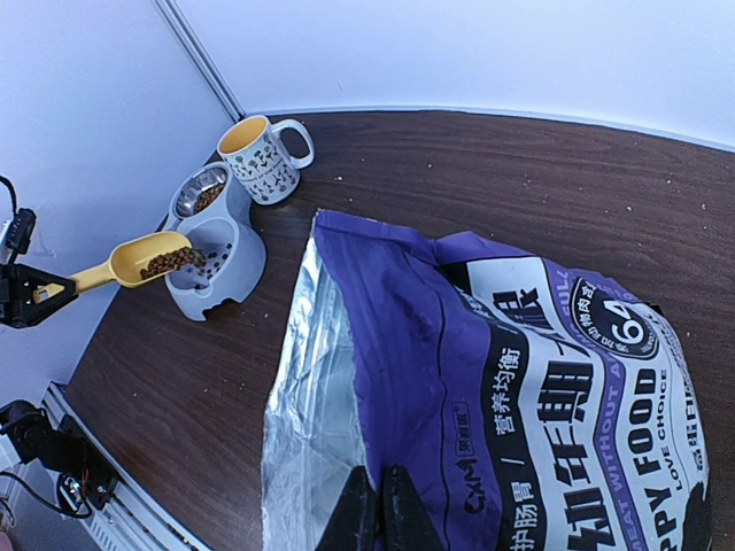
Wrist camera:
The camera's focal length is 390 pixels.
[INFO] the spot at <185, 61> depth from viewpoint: 69.8 cm
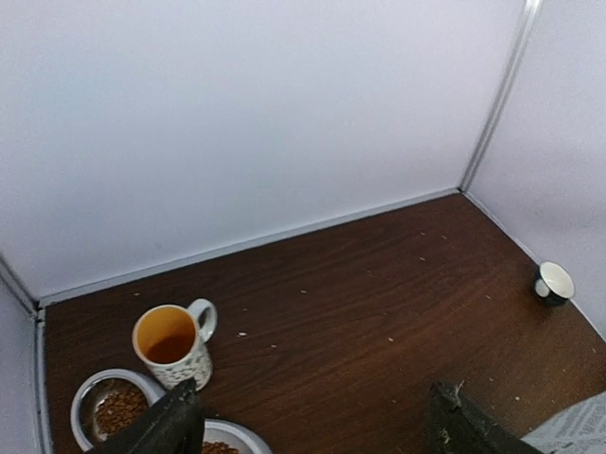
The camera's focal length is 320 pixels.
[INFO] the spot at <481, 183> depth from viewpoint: 89.4 cm
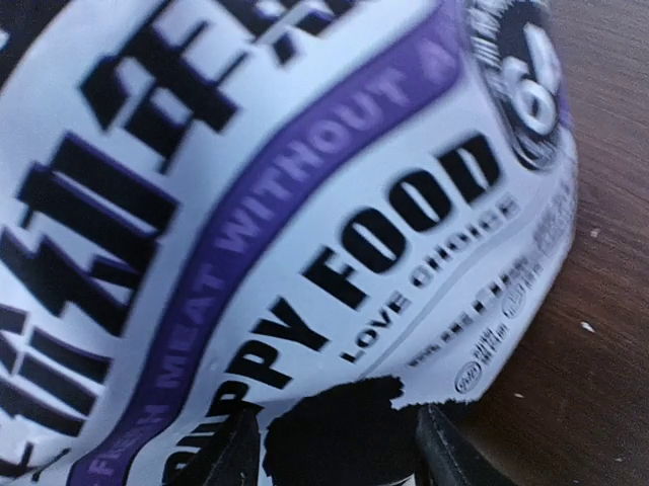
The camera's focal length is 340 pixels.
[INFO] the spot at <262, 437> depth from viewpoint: 9.7 cm
